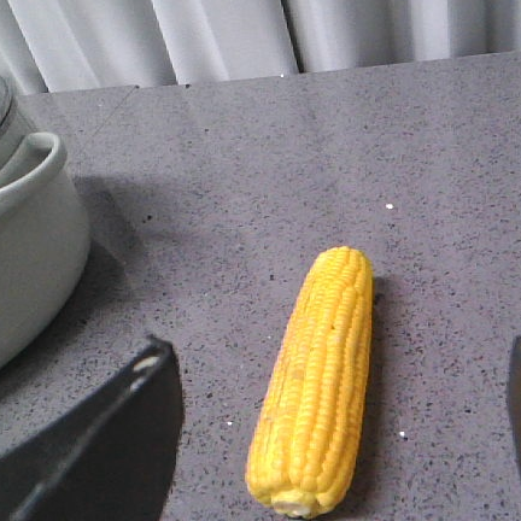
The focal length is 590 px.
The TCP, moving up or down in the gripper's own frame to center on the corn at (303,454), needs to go 12 cm down.
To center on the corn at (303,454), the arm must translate left.
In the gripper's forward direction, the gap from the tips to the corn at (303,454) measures 11 cm.
